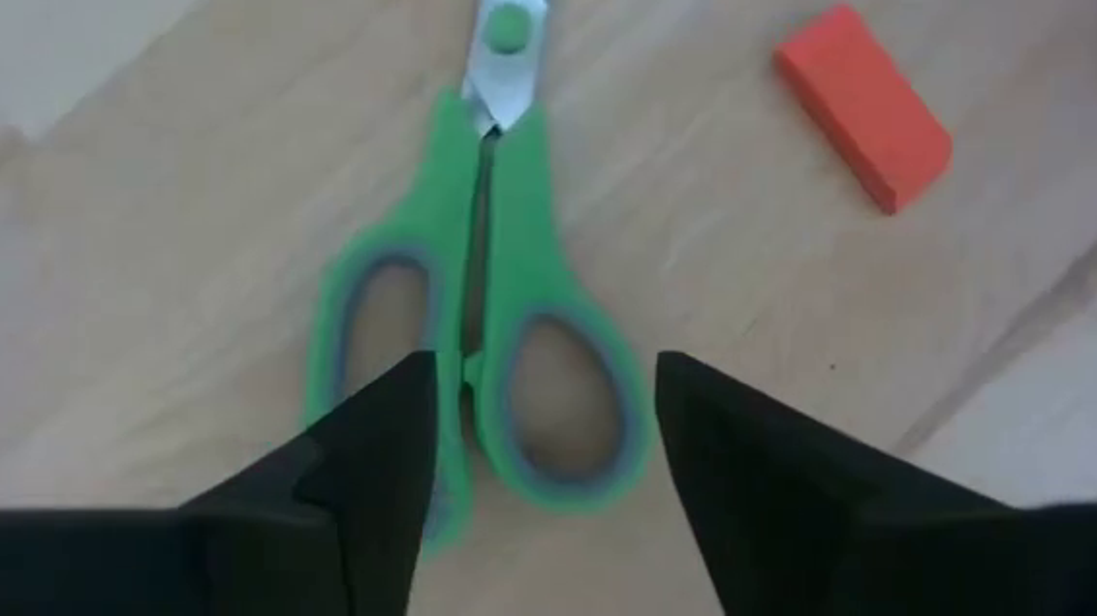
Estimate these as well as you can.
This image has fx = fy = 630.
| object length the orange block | 0.05 m. |
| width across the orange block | 0.02 m. |
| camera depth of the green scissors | 0.13 m. |
